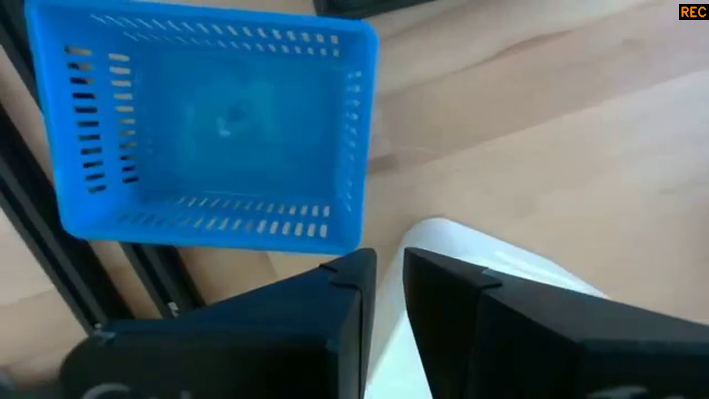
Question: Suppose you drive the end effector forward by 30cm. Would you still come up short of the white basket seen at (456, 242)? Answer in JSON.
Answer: {"result": false}

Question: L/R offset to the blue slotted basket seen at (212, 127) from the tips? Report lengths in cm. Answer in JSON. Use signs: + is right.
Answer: {"right_cm": -10.1}

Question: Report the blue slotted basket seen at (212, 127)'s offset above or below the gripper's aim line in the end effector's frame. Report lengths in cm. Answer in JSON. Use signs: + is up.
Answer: {"up_cm": 2.3}

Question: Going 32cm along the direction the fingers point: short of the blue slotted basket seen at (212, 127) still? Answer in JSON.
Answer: {"result": false}

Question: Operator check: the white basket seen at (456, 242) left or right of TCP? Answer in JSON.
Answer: {"result": "right"}

